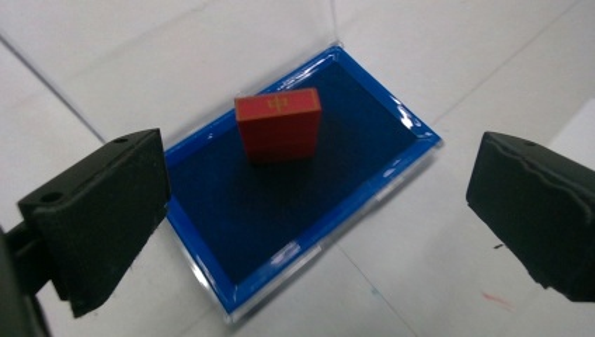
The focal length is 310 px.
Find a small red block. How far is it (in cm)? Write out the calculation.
Location: (278, 125)
Opposite edges: (241, 132), (318, 121)
Apparent size = sqrt((318 - 241)^2 + (132 - 121)^2) = 78 px
True size ≈ 3.2 cm
Distance = focal length * true size / apparent size = 310 * 3.2 / 78 = 12.7 cm
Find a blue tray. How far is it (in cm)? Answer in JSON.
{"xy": [309, 211], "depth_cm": 14.3}
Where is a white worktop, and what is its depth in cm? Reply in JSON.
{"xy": [141, 63], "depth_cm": 19.6}
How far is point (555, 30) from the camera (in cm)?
21.0
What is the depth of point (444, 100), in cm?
18.6
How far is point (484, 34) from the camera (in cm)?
20.8
